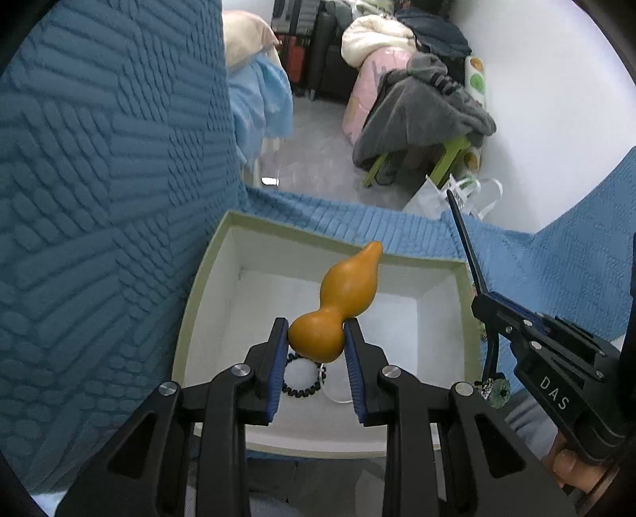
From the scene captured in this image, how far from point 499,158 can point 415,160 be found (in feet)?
1.43

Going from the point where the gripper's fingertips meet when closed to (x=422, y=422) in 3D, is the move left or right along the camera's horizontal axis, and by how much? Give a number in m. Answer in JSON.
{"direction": "right", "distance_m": 0.030}

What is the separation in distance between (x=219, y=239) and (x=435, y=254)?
31.6 cm

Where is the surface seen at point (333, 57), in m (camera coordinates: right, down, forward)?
(0.103, -1.147, 1.003)

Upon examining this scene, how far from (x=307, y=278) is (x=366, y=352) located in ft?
0.66

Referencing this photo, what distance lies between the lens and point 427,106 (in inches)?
22.92

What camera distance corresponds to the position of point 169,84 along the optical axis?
0.358ft

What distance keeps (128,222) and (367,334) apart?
0.26 meters

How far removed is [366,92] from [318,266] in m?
1.00

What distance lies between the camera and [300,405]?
0.739 ft

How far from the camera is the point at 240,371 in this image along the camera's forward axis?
0.08 m

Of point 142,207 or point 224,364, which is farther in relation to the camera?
point 224,364

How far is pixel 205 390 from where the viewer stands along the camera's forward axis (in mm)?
71

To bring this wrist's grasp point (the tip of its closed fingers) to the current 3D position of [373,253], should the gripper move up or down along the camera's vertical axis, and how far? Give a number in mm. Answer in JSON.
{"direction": "up", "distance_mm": 40}

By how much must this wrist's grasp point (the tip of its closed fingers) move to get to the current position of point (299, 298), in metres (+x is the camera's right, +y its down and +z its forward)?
(-0.017, 0.007, 0.153)

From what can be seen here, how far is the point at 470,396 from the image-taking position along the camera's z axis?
0.06m

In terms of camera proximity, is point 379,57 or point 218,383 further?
point 379,57

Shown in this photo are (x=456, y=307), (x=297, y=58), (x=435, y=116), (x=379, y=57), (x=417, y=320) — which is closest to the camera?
(x=456, y=307)

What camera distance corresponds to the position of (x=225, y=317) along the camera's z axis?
24.6cm

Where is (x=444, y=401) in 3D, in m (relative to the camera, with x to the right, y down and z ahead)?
(0.044, 0.047, 0.064)

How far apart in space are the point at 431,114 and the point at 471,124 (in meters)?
0.13

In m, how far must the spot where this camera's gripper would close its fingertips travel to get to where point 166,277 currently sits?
0.11

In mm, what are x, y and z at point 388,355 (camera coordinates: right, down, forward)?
(87, 110, 266)

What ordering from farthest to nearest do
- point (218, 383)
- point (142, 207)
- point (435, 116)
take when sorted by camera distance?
point (435, 116), point (142, 207), point (218, 383)

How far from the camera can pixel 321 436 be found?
0.689ft

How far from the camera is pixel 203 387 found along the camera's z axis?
0.237ft

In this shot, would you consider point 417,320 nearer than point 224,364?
No
